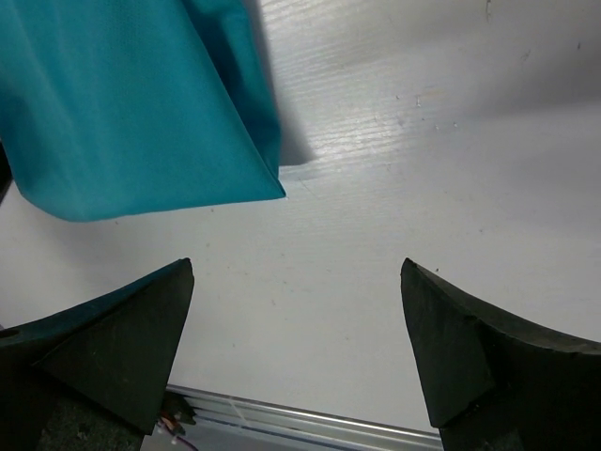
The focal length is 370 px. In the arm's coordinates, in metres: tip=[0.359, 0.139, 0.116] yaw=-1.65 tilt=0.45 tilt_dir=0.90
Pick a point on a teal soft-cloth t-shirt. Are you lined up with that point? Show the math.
Teal soft-cloth t-shirt: at (136, 103)
Where the gripper would land: (362, 162)
Offset right in the image ~ -0.133 m
Offset up in the image ~ 0.032 m
Image right, in the arm's axes = (cos(yaw), sin(yaw)) = (cos(-1.65), sin(-1.65)) = (-0.079, -0.997)
Image up, in the arm's axes = (-sin(yaw), cos(yaw)) = (0.997, -0.079)
Move = offset right * image right + offset up * image up = -0.133 * (-0.079, -0.997) + 0.032 * (0.997, -0.079) = (0.042, 0.130) m
Goal = tip + move = (0.359, 0.139) + (0.042, 0.130) = (0.401, 0.269) m
Distance to move = sqrt(0.042**2 + 0.130**2) = 0.137 m
Lined up (within 0.02 m)? 0.137 >= 0.02, so no
